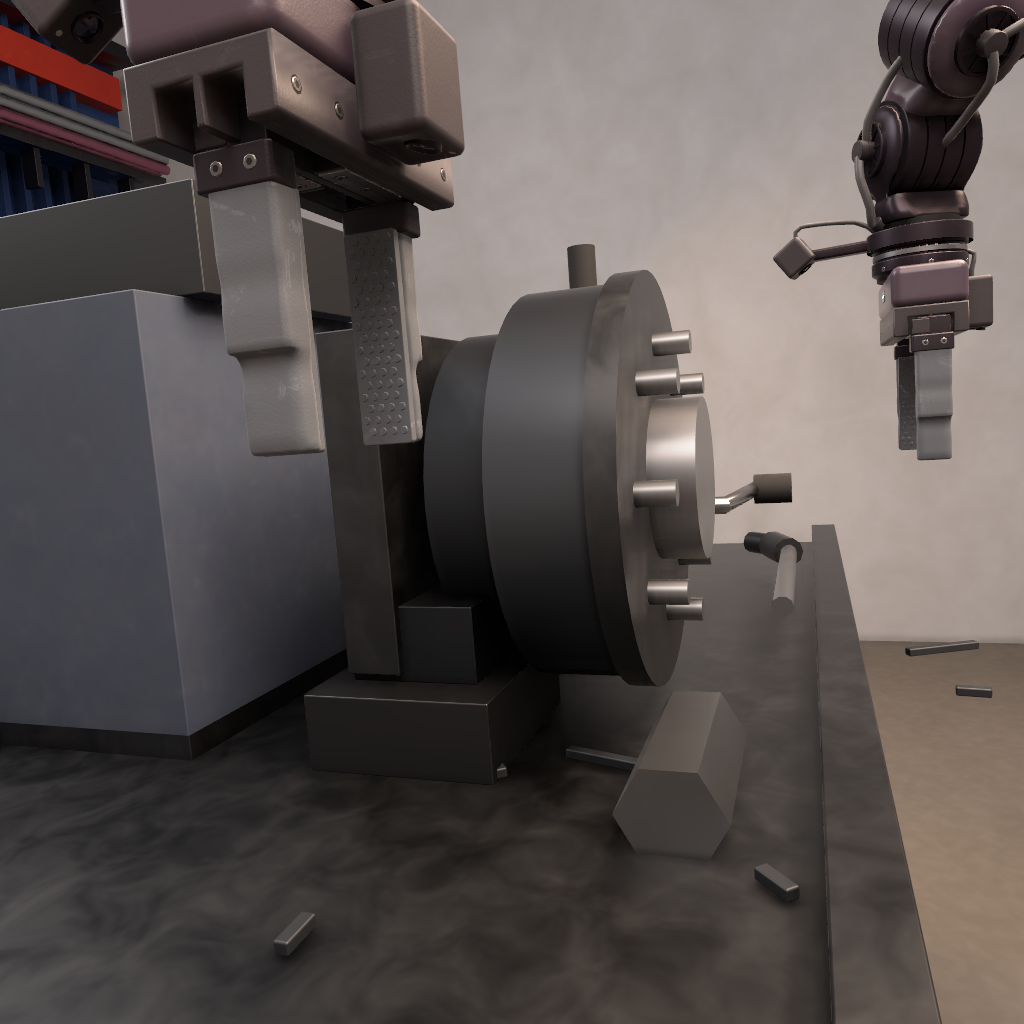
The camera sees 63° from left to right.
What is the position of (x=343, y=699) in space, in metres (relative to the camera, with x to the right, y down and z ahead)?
(-0.167, 0.186, 0.825)

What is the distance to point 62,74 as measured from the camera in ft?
14.009

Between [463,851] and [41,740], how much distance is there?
0.594 meters

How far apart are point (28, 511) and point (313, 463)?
1.138 ft

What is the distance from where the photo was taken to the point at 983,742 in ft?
9.165

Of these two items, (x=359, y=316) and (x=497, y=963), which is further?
(x=497, y=963)

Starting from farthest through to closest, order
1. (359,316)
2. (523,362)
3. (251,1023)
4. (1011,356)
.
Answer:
(1011,356)
(523,362)
(251,1023)
(359,316)

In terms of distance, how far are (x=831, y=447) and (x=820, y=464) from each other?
94 millimetres

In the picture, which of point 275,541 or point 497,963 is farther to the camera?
point 275,541

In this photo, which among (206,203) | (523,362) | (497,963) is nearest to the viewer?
(497,963)

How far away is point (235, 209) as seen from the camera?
0.227 m

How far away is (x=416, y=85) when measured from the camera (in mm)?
234

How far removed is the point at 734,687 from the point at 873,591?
3.323 metres

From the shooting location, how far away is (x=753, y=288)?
397.9 cm

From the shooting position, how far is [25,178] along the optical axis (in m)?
3.751

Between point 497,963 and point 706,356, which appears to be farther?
point 706,356

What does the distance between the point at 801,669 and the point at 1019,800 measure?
1.844 metres

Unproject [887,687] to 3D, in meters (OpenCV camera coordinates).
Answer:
(1.521, 0.711, 3.373)

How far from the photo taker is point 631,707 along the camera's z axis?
3.153 ft

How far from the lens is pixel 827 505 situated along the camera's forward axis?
3.999 metres

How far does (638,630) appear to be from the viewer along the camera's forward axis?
79.5cm

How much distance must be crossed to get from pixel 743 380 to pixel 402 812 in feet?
11.944

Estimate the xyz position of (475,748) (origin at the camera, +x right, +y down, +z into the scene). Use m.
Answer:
(-0.034, 0.223, 0.784)
